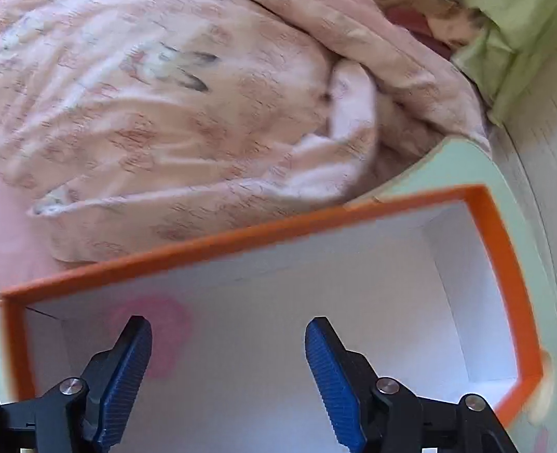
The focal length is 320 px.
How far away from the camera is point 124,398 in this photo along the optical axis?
72mm

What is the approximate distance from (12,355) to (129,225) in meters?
0.186

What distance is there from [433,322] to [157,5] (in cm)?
35.6

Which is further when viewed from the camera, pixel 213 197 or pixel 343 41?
pixel 343 41

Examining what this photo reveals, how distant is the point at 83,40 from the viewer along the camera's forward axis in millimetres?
217

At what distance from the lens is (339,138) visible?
11.56 inches

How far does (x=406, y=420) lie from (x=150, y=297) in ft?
0.398

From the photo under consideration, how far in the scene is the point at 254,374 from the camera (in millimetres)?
149

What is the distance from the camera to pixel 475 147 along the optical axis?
300 millimetres

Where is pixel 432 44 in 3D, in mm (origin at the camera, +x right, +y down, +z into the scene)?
(380, -424, 602)

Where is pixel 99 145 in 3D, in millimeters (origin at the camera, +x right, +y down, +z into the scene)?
(-145, -70, 229)

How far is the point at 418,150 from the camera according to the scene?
39.1 centimetres

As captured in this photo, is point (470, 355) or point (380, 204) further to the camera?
point (470, 355)

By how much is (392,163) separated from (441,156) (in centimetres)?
15.2

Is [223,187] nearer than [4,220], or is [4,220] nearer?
[223,187]

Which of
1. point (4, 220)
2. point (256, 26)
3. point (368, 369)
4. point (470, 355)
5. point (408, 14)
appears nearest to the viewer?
point (368, 369)

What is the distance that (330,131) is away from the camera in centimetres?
31.2

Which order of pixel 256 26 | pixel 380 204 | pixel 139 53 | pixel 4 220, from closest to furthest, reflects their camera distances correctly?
pixel 380 204 < pixel 139 53 < pixel 256 26 < pixel 4 220

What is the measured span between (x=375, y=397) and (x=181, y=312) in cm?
10.5

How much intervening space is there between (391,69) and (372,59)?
0.024 metres

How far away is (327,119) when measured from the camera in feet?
1.042

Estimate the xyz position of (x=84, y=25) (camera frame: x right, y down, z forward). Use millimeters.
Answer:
(-174, -198, 218)

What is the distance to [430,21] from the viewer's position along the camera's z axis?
61.6cm
